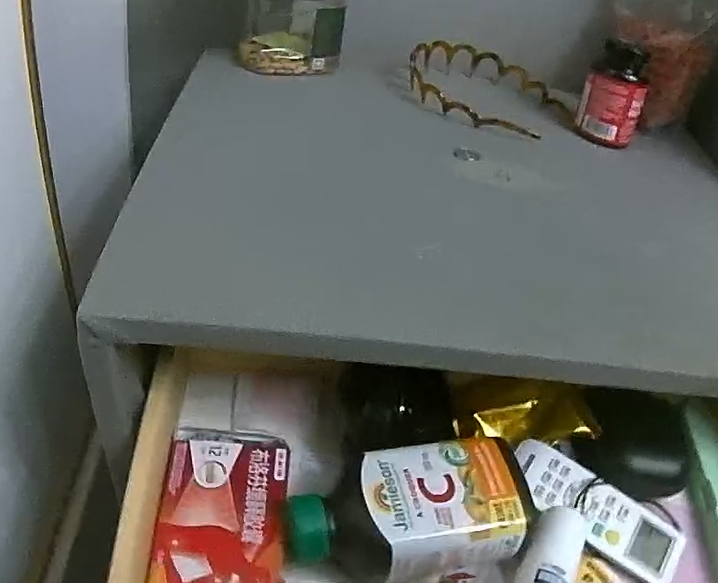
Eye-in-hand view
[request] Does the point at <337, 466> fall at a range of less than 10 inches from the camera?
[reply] No.
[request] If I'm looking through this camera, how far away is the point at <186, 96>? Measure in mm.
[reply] Roughly 542 millimetres from the viewpoint.
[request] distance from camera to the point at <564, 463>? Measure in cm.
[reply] It's 43.5 centimetres away.
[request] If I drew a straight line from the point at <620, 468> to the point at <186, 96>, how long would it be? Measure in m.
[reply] Around 0.447 metres, point to point.
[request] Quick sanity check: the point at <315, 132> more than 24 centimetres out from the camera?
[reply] Yes.
